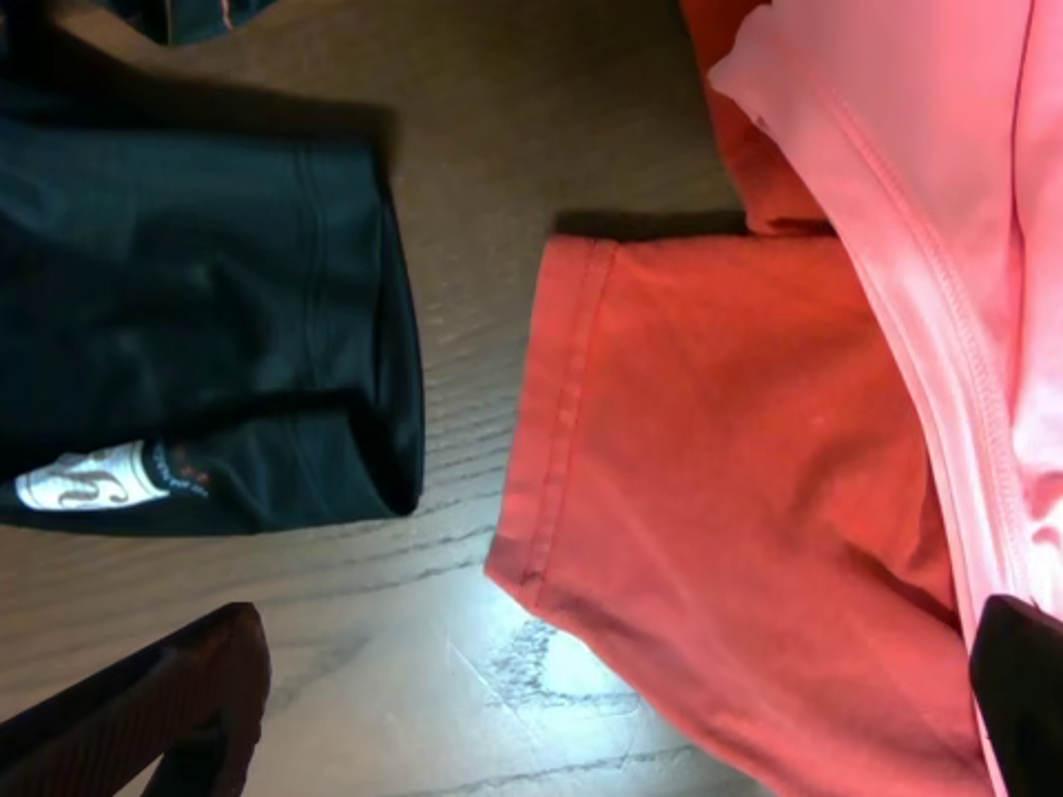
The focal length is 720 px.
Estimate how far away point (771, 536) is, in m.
0.208
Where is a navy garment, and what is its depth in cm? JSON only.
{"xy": [169, 379], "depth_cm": 21.5}
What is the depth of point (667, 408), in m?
0.206
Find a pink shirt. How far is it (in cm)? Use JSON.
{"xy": [1055, 153], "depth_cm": 18.9}
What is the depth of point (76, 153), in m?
0.202
